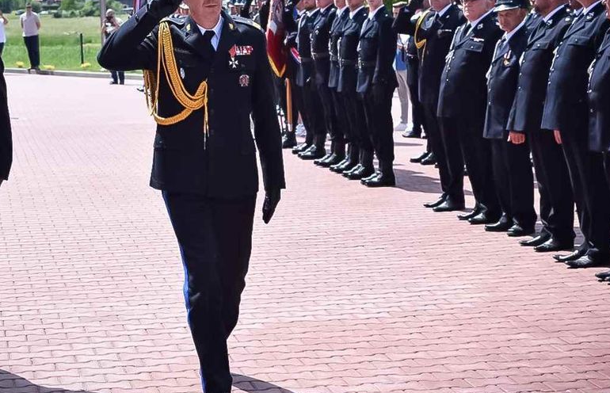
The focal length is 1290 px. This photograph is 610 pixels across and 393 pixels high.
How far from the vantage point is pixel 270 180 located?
6482 millimetres

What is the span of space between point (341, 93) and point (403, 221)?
347cm

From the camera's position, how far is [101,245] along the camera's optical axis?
1083cm

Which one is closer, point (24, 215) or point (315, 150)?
point (24, 215)

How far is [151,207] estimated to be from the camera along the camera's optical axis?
42.3 feet

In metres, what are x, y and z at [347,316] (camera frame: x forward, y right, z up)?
(8.12, 0.27, -0.75)

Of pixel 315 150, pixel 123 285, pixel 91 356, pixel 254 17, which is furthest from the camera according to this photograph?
pixel 254 17

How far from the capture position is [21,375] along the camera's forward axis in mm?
6828

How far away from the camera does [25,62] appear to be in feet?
163

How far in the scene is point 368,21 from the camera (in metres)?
13.8

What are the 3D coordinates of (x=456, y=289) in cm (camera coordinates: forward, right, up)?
(887, 104, -64)

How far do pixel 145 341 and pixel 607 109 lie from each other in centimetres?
363

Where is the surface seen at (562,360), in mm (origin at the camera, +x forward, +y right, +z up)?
(7042, 1393, -884)

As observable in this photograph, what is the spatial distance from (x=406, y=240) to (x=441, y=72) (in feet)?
8.84

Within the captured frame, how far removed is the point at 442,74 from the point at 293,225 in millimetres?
1971

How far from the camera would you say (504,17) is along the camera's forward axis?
10.7m

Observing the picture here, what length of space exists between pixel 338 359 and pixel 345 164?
824 cm

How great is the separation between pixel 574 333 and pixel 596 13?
286 cm

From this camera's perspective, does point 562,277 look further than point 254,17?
No

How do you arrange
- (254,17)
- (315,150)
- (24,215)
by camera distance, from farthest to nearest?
1. (254,17)
2. (315,150)
3. (24,215)

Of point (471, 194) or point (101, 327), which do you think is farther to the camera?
point (471, 194)

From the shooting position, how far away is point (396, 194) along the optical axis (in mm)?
13454

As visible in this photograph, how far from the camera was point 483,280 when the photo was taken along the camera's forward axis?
9177 millimetres
